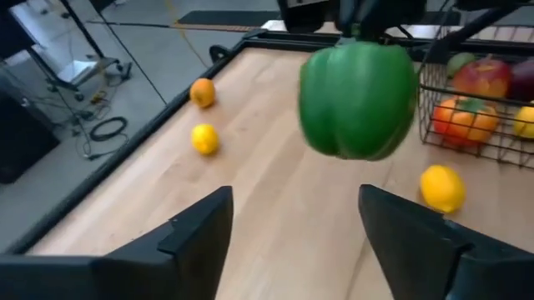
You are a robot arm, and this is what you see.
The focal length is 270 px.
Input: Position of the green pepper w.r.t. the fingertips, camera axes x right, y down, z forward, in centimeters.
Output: [4.2, -6.2, 4.5]
